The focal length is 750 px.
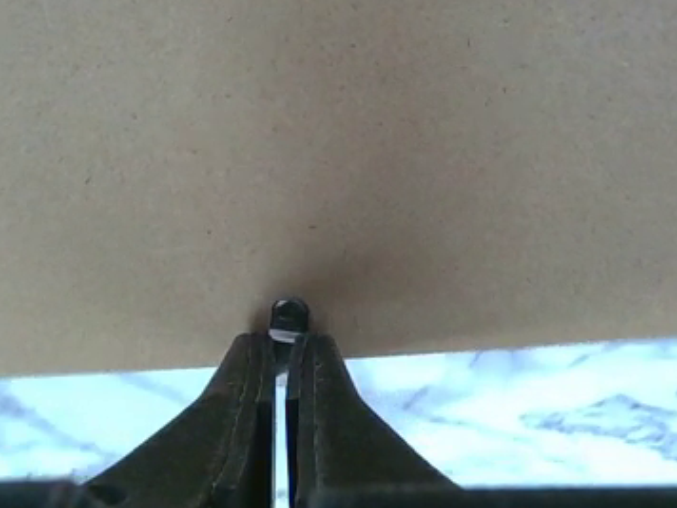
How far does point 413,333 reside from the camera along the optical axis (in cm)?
16.0

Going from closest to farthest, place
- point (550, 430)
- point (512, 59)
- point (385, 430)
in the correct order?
point (385, 430)
point (512, 59)
point (550, 430)

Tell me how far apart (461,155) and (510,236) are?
2.1 cm

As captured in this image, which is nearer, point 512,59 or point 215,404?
point 215,404

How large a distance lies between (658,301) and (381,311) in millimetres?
58

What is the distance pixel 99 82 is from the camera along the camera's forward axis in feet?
0.42

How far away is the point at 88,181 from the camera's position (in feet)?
0.46

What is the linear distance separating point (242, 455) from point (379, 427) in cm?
1.8

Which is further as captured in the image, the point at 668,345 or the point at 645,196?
the point at 668,345

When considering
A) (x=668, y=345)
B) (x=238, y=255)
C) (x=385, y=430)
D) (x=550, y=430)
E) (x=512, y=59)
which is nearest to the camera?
(x=385, y=430)

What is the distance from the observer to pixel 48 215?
144 mm

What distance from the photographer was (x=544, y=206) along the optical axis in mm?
143

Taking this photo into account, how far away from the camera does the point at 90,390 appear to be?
20.8 centimetres

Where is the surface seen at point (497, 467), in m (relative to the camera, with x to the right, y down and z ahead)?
(0.047, 0.063, 0.222)

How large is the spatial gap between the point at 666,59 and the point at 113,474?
109 mm

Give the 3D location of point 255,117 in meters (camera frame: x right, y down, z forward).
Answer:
(-0.015, -0.024, 0.133)

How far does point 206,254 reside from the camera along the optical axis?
14.8 cm

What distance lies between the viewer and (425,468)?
80 millimetres

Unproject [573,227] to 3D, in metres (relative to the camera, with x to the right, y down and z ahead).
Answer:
(0.045, -0.005, 0.146)

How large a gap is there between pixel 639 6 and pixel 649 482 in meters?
0.15

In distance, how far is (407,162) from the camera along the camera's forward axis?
0.451 ft

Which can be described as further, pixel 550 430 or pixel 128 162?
pixel 550 430
